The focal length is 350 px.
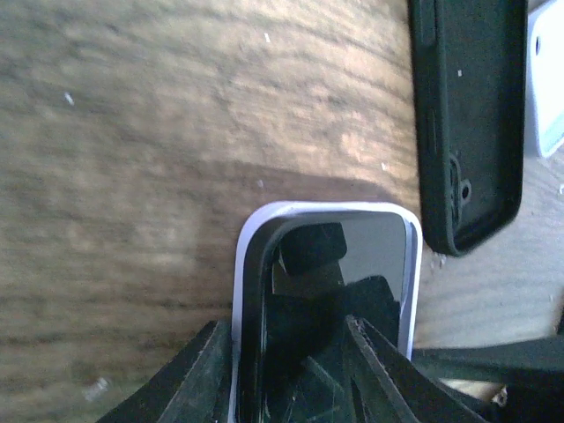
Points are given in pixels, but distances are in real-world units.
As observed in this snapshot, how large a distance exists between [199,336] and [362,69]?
0.324ft

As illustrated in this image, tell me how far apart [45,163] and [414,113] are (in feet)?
0.411

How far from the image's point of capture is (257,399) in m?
0.093

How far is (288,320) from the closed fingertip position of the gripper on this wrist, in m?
0.005

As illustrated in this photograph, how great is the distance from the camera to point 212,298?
0.312 ft

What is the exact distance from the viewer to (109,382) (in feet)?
0.267

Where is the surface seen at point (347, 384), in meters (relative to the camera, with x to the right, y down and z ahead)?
(0.016, 0.045, 0.091)

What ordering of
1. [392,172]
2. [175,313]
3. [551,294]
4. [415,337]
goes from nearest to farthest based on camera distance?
[175,313]
[392,172]
[415,337]
[551,294]

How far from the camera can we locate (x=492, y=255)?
197 mm

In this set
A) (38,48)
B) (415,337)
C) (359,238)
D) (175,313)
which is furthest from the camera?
(415,337)

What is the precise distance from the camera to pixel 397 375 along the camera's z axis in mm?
61

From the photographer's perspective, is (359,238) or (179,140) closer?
(179,140)

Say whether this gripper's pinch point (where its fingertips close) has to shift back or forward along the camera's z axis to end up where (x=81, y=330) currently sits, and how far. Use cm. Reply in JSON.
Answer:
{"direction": "back", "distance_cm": 1.9}

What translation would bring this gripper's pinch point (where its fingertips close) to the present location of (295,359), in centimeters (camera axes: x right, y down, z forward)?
(0.2, 0.7, 0.4)

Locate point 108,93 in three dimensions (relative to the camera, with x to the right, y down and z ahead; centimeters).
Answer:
(-3.8, -2.6, 7.4)

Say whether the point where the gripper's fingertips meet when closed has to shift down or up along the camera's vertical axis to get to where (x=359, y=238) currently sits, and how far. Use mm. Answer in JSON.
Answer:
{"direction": "up", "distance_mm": 27}

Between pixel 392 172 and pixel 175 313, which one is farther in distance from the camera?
pixel 392 172

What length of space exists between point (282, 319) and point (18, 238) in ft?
0.209

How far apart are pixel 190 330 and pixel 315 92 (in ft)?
0.259

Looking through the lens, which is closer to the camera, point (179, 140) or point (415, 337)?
point (179, 140)

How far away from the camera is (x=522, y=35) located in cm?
16.2

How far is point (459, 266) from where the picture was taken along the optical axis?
0.175 m

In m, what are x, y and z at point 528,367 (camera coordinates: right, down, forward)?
(0.090, 0.057, 0.127)

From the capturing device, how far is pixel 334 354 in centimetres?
10.9

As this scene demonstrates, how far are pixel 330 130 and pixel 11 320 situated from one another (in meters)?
0.096

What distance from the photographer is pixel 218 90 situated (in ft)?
0.291

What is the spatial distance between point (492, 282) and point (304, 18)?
18.1cm
